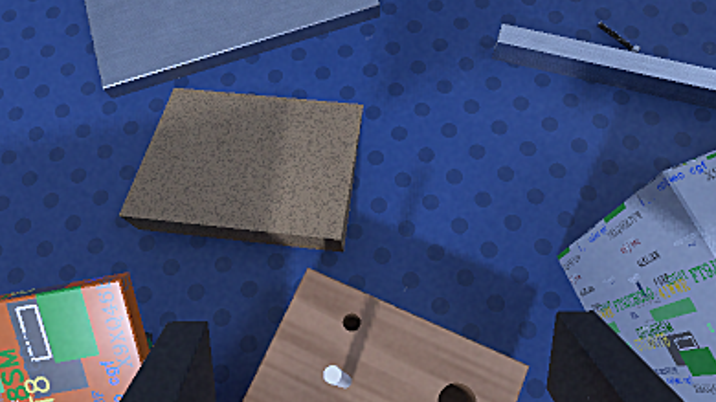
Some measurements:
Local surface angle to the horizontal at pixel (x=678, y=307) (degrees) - 90 degrees
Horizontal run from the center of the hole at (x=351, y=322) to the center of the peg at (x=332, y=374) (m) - 0.02 metres
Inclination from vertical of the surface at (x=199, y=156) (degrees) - 74 degrees
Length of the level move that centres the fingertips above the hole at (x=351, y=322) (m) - 0.02 metres
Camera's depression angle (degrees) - 70 degrees
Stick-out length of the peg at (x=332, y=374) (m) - 0.06 metres
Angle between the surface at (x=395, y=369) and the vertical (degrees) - 90 degrees
